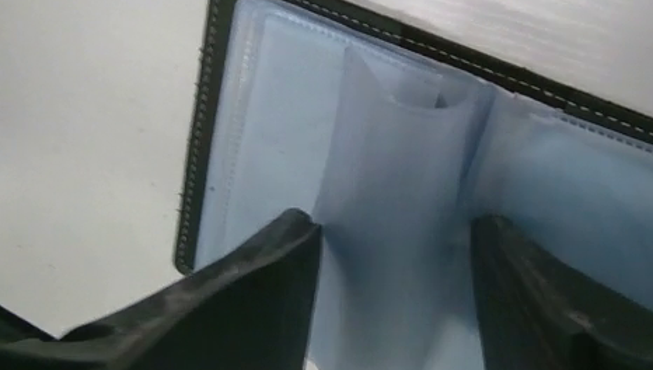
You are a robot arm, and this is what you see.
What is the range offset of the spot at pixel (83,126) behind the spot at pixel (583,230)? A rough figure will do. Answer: 9 centimeters.
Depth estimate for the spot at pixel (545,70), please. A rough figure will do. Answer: 13 centimeters.
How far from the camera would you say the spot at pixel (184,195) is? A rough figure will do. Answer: 21 centimeters.
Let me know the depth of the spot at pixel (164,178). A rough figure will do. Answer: 21 centimeters.
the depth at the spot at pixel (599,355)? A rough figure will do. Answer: 6 centimeters.
